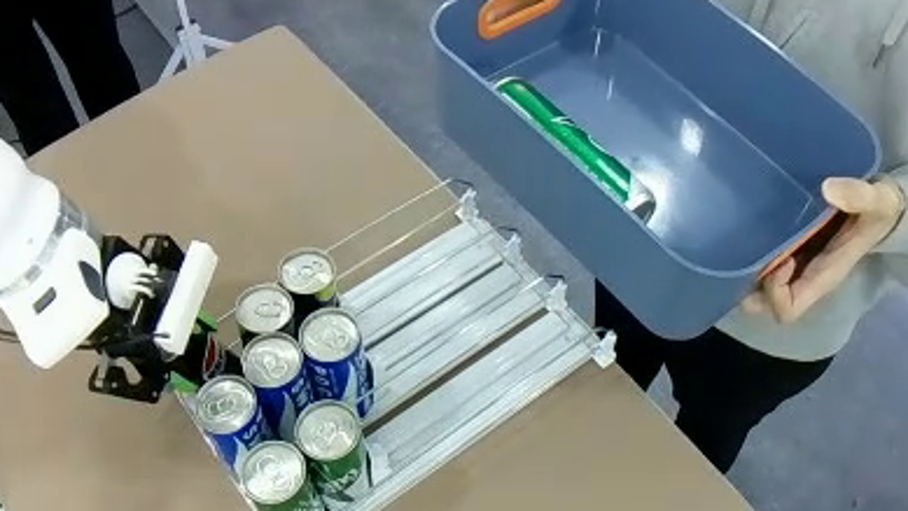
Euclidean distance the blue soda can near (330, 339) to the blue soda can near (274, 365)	2.0 in.
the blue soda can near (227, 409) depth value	25.4 in.
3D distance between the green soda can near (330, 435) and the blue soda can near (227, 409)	3.4 in.
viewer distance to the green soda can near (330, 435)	25.4 in.
